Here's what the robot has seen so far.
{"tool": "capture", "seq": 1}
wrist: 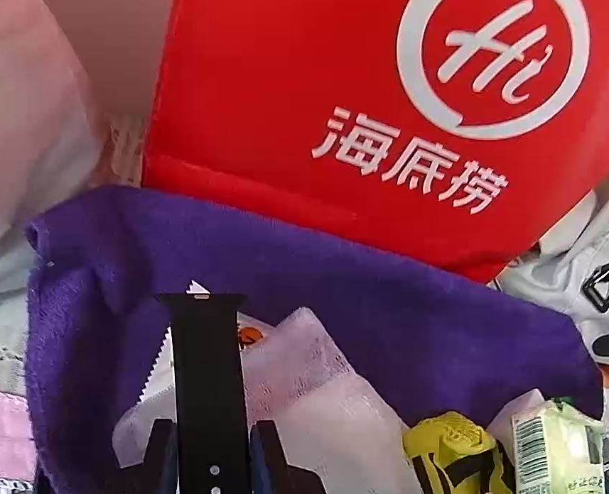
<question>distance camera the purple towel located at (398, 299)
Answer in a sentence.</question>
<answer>It's 23.6 centimeters away.</answer>
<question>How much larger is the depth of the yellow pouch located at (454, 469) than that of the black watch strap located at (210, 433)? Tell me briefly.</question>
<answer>Roughly 6.1 centimeters.</answer>
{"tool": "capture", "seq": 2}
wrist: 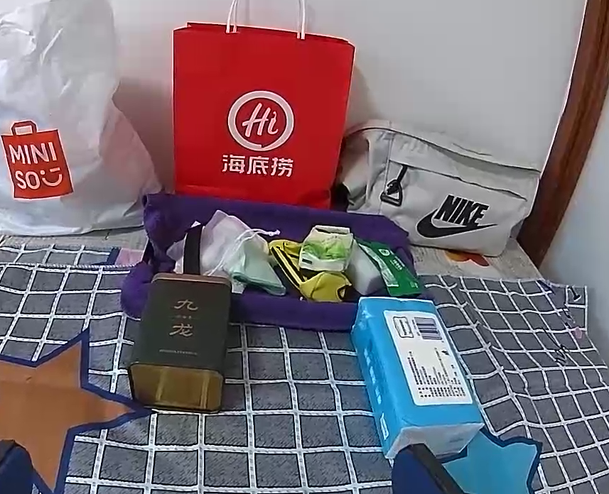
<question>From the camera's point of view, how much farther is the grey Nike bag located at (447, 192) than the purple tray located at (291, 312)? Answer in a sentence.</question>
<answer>Depth difference is 17.9 centimeters.</answer>
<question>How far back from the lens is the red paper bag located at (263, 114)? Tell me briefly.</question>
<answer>55.5 centimeters or so.</answer>
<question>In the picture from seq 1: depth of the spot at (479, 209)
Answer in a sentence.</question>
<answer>That's 21.2 centimeters.</answer>
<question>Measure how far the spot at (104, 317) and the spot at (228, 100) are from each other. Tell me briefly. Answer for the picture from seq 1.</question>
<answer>Around 9.7 centimeters, point to point.</answer>
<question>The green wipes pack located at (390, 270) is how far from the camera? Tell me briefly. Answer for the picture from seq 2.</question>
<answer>Depth: 52.7 centimeters.</answer>
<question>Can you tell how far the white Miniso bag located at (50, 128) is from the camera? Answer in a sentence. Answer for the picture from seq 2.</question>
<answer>The depth is 42.2 centimeters.</answer>
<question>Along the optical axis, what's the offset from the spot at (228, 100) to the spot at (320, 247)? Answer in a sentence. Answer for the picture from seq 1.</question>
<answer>It's 5.3 centimeters deeper.</answer>
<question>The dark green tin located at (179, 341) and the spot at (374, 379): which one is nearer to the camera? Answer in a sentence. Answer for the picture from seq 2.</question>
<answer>The nearer one is the dark green tin located at (179, 341).</answer>
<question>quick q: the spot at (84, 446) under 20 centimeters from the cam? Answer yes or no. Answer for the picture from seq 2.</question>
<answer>no</answer>
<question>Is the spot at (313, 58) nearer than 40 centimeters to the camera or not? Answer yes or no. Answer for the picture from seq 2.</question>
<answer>no</answer>
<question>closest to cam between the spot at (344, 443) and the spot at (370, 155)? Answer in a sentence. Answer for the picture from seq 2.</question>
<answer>It's the spot at (344, 443).</answer>
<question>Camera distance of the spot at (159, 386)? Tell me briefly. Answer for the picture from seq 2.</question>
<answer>Roughly 33.6 centimeters.</answer>
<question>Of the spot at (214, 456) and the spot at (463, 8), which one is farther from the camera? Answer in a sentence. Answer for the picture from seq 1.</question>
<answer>The spot at (463, 8) is further.</answer>
